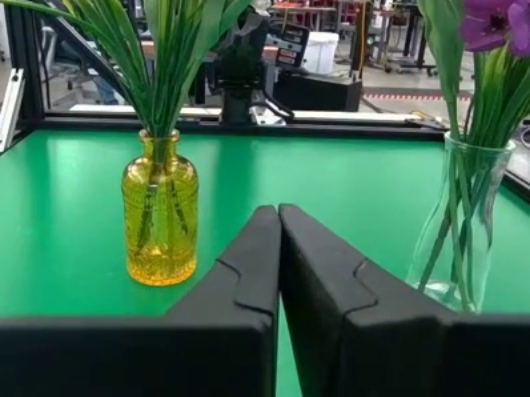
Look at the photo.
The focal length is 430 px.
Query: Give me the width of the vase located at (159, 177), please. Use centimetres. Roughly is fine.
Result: 6 cm.
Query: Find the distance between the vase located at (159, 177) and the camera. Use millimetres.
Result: 334 mm.
